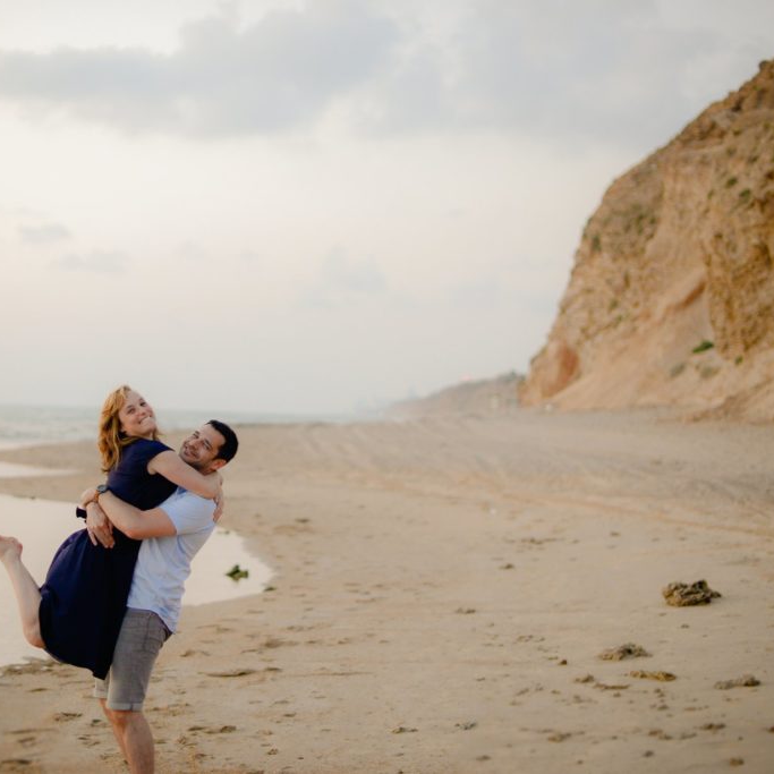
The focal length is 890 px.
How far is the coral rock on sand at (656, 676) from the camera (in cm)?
530.1
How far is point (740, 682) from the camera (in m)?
4.992
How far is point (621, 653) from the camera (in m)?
5.848
